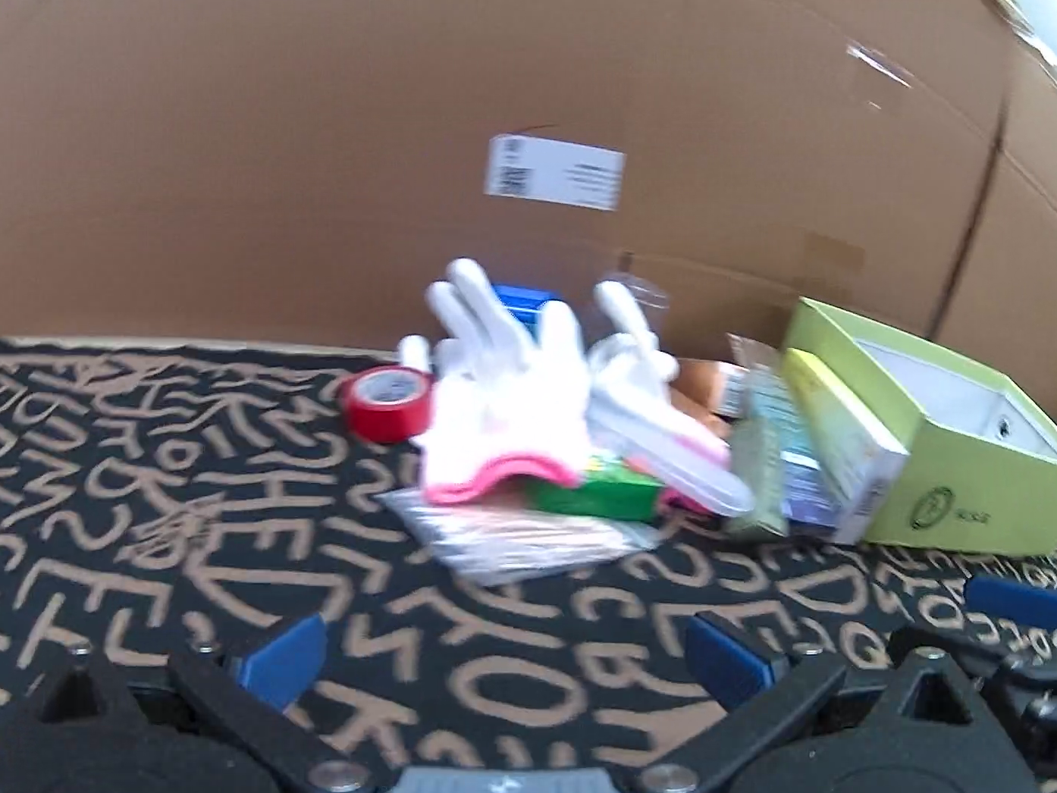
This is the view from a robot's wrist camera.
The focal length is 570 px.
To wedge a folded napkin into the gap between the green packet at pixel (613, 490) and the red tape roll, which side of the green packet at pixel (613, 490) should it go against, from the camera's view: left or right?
Left
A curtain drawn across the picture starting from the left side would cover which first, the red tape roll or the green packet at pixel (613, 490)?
The red tape roll
